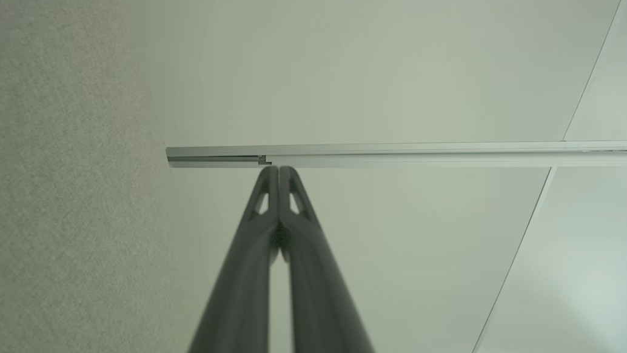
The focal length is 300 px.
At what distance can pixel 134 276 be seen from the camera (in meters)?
0.295

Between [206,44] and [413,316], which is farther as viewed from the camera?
[413,316]

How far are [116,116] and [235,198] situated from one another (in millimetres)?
531

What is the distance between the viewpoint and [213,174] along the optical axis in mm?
745

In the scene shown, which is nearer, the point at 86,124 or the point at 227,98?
the point at 86,124

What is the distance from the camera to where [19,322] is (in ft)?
0.523

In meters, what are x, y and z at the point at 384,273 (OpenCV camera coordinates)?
(0.192, 0.264, 0.857)

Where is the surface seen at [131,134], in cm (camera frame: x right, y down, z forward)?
(-19.0, -4.4, 29.6)

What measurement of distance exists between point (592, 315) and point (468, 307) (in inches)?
15.53

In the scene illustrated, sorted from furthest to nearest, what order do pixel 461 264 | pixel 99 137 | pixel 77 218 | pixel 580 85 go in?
pixel 461 264
pixel 580 85
pixel 99 137
pixel 77 218

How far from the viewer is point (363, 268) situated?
0.842m

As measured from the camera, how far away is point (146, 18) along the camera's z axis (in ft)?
1.769

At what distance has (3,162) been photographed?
0.148 m

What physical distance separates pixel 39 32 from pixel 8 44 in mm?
29

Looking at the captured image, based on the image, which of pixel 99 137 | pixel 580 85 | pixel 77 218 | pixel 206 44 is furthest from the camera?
pixel 580 85

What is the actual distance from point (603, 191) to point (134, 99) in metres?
1.033

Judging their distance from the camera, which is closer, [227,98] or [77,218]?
[77,218]

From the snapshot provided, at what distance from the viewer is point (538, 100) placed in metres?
0.663

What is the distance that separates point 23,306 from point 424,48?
66.8cm

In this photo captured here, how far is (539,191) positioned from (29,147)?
37.50 inches

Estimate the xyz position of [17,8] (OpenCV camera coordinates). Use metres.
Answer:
(-0.178, -0.101, 0.151)

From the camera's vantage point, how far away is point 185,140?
0.686 meters

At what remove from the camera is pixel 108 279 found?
24.8 centimetres
